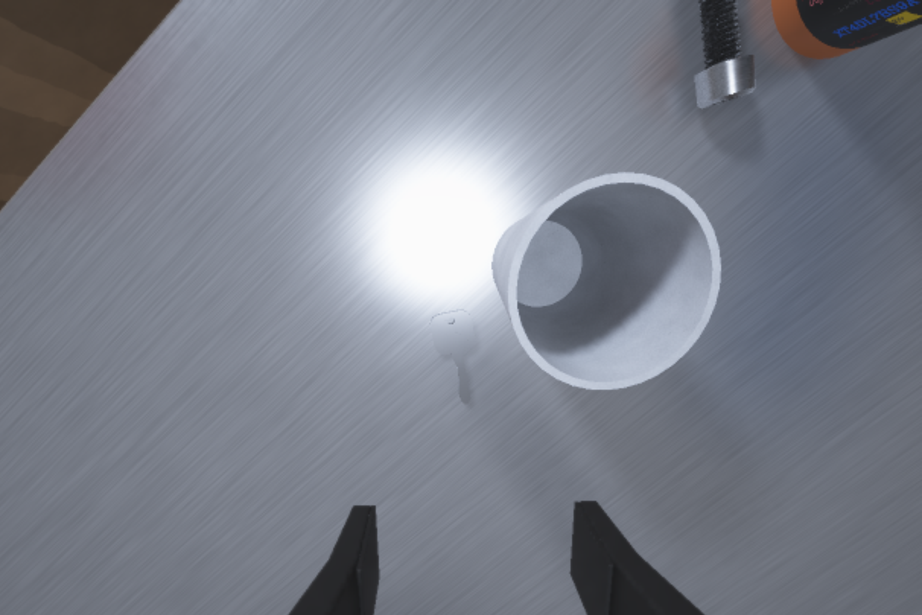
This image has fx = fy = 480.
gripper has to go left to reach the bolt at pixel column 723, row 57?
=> no
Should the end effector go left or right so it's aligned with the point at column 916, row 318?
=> right
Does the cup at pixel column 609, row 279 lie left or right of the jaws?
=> right
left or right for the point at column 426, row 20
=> left
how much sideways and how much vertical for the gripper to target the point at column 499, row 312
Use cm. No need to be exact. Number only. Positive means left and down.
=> -3, -4
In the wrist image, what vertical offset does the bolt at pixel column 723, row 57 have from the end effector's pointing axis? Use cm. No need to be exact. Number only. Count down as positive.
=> -16
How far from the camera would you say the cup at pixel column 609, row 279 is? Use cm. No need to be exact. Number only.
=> 23
